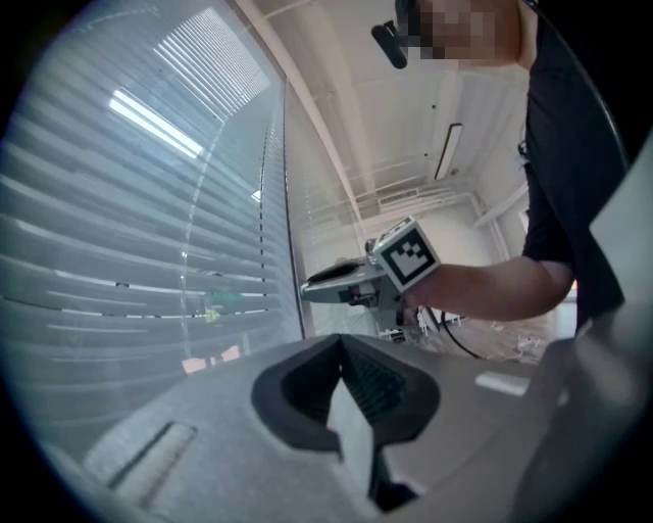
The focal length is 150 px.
From the viewpoint of this photo, the spot at pixel (445, 135) is 2.01m away.
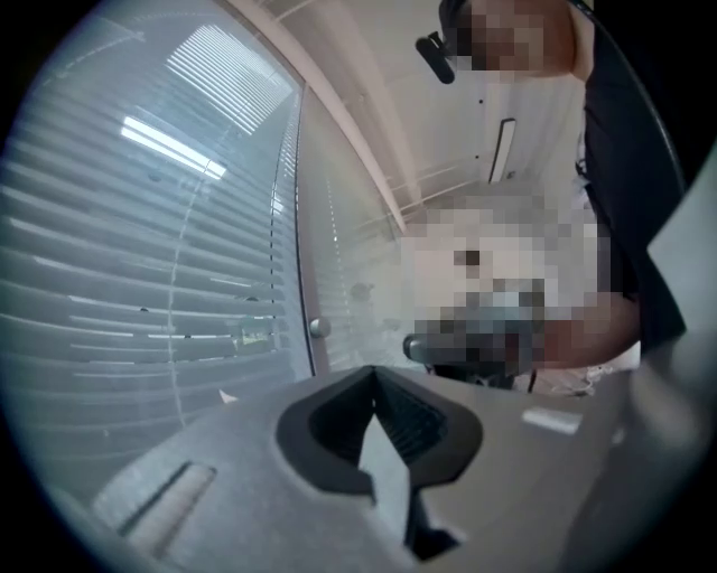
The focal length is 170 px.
From the viewpoint of this photo, the spot at pixel (264, 280) is 0.22m away.
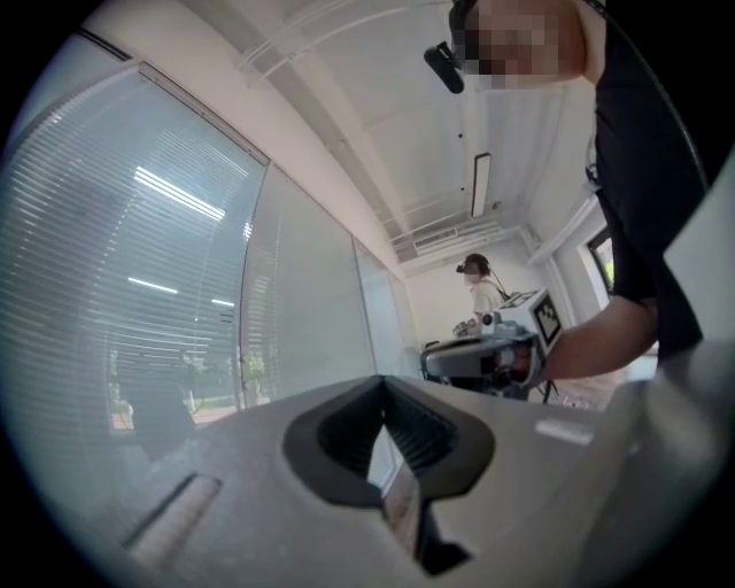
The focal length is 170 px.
From the viewpoint of this photo, the spot at pixel (257, 224) is 0.73m away.
